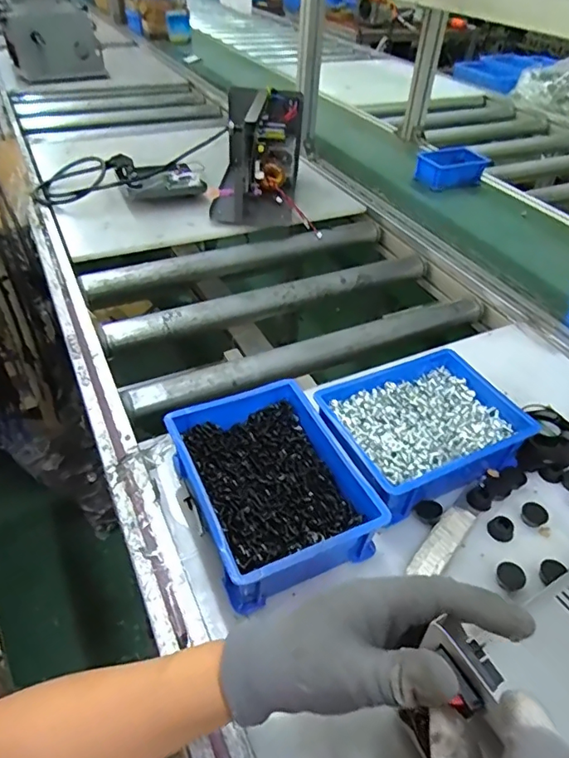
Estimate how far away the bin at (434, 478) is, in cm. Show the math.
Edge pixels: (356, 467), (501, 393)
True size ≈ 18.1 cm
Size in pixels = √((501 - 356)² + (467 - 393)²) = 163 px
Focal length ≈ 500 px
Depth = focal length × true size / size in pixels = 500 × 18.1 / 163 = 55.5 cm
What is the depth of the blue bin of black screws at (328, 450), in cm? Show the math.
Edge pixels: (247, 390), (318, 575)
True size ≈ 19.1 cm
Size in pixels = √((318 - 247)² + (575 - 390)²) = 198 px
Depth = focal length × true size / size in pixels = 500 × 19.1 / 198 = 48.2 cm
